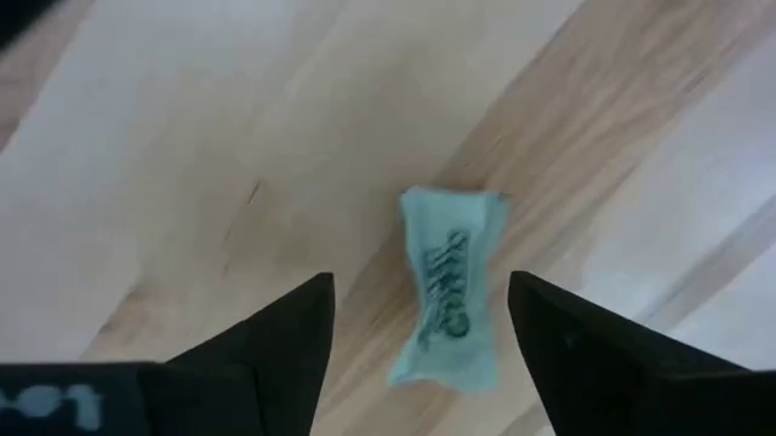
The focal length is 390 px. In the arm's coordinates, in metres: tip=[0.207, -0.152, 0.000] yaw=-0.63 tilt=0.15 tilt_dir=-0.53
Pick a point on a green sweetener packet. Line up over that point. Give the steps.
Green sweetener packet: pixel (449, 291)
Going straight down, the gripper lands at: (415, 267)
Gap right in the image ≈ 0.010 m
Gap up in the image ≈ -0.009 m
Image right, in the arm's axes = (cos(yaw), sin(yaw)) = (cos(-0.63), sin(-0.63)) = (0.808, -0.589)
Image up, in the arm's axes = (-sin(yaw), cos(yaw)) = (0.589, 0.808)
Move = gap right × image right + gap up × image up = 0.010 × (0.808, -0.589) + (-0.009) × (0.589, 0.808) = (0.003, -0.013) m
Goal = tip + move = (0.207, -0.152) + (0.003, -0.013) = (0.210, -0.165) m
Length of the move = √(0.003² + (-0.013)²) = 0.013 m
Lined up to begin with (within 0.02 m)? 0.013 < 0.02, so yes
